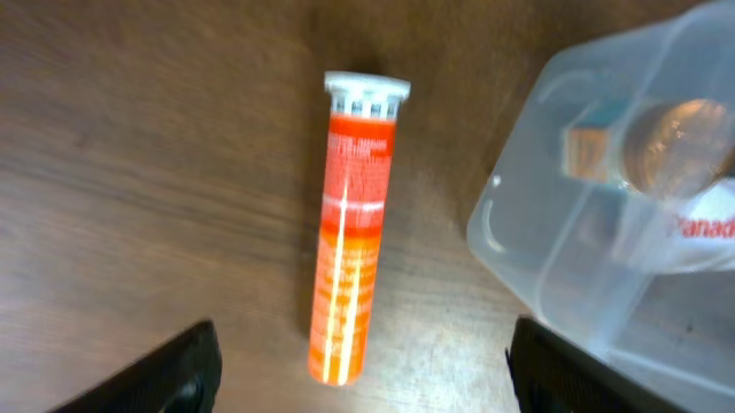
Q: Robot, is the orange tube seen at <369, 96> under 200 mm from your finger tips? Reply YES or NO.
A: YES
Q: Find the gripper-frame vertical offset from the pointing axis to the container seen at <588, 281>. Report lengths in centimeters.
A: The up/down move of the end effector in its own frame that lines it up with the container seen at <588, 281> is 6.8 cm down.
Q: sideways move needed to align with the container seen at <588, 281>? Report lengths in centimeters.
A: Roughly 13.6 cm to the right for the container seen at <588, 281>.
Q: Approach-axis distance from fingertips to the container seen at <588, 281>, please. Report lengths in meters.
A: Estimated 0.113 m.
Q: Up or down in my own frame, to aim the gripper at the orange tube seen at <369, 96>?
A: In the gripper frame, the vertical direction toward the orange tube seen at <369, 96> is up.
